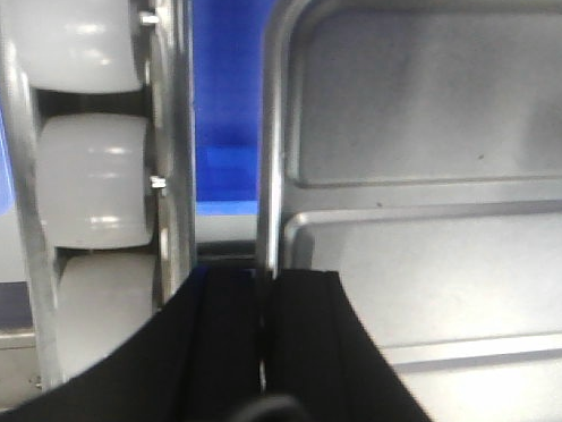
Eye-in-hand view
Work out how far the point at (485, 135) is from the camera's viewpoint. In meters, please. Answer in JSON.
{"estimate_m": 0.143}
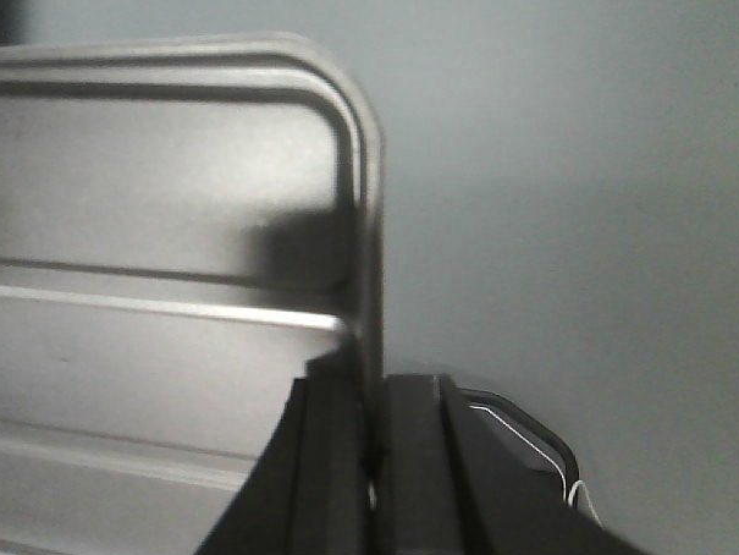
Work out how far the point at (431, 377) is from the camera's viewpoint. In meters, please. Answer in JSON.
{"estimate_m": 0.113}
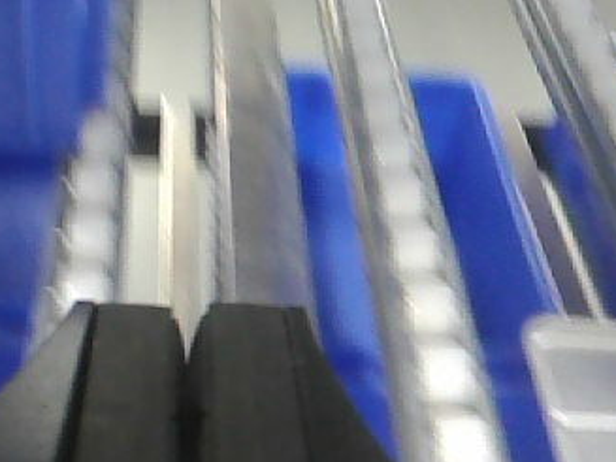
Work out how far the point at (379, 249) is from the camera's viewpoint. In meters, please. Answer in JSON.
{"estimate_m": 0.474}
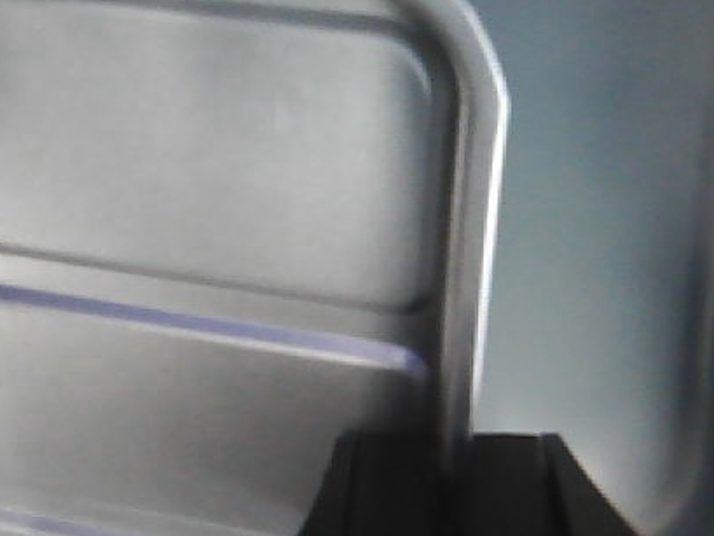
Work out how far the point at (156, 6) is from the camera's viewpoint. In meters, please. Answer in JSON.
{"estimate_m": 0.126}
